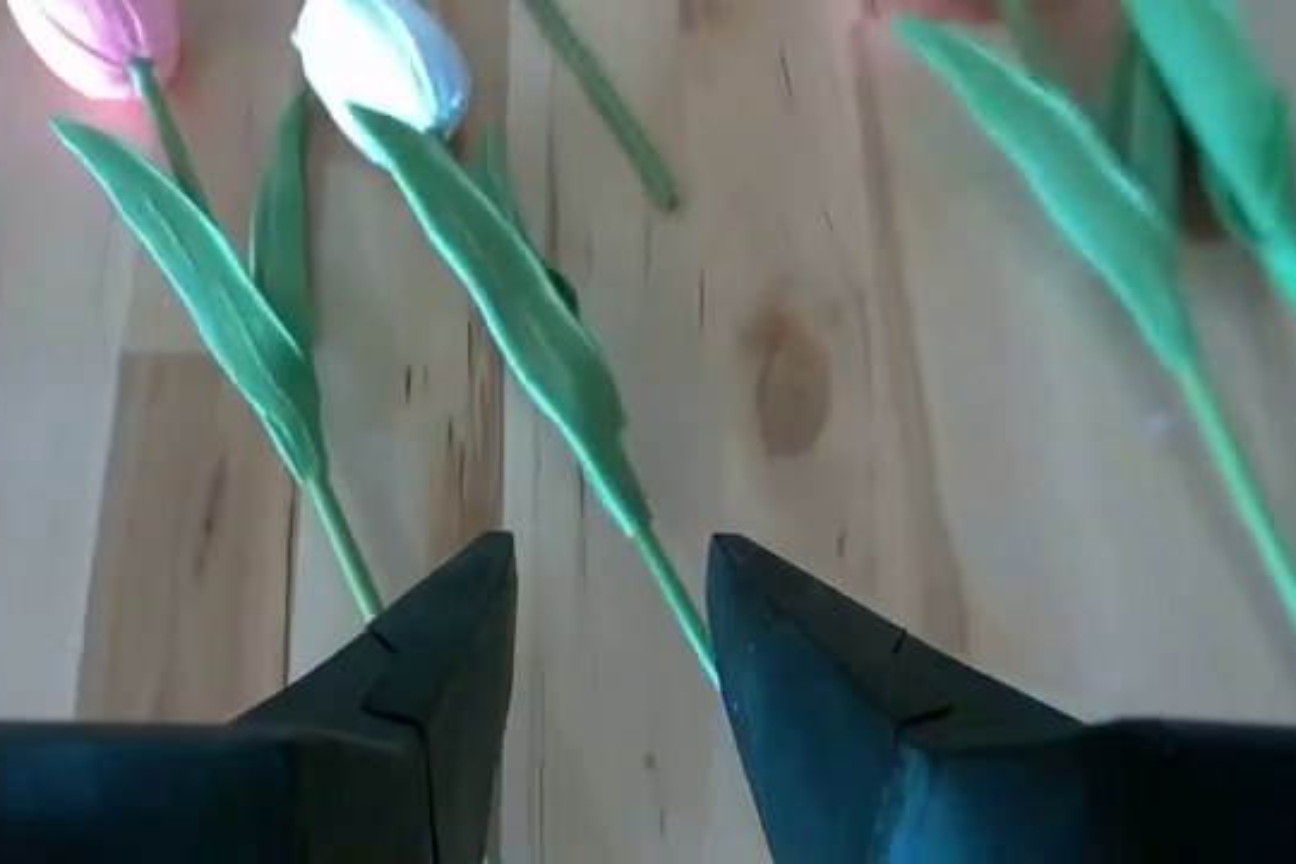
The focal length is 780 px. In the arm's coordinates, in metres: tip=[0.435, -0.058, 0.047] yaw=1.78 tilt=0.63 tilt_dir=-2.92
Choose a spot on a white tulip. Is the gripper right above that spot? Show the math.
White tulip: pixel (378, 58)
Spot straight below the gripper: (601, 603)
Error right in the image ≈ -0.047 m
Error up in the image ≈ 0.108 m
Image right, in the arm's axes = (cos(yaw), sin(yaw)) = (cos(1.78), sin(1.78)) = (-0.208, 0.978)
Image up, in the arm's axes = (-sin(yaw), cos(yaw)) = (-0.978, -0.208)
Move = error right × image right + error up × image up = -0.047 × (-0.208, 0.978) + 0.108 × (-0.978, -0.208) = (-0.096, -0.068) m
Target = tip + move = (0.435, -0.058) + (-0.096, -0.068) = (0.339, -0.126) m
Distance to move = √((-0.096)² + (-0.068)²) = 0.118 m
Lined up (within 0.02 m)? 0.118 ≥ 0.02, so no
